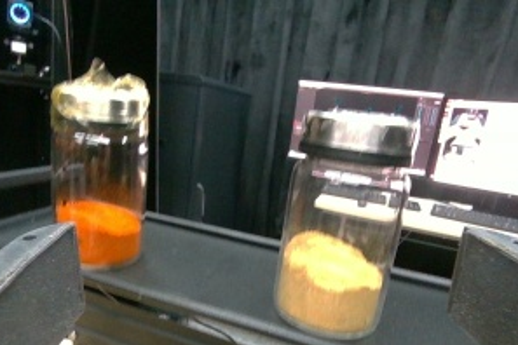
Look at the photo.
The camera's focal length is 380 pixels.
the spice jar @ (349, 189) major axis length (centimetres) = 10.6
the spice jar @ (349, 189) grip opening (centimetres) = 5.2
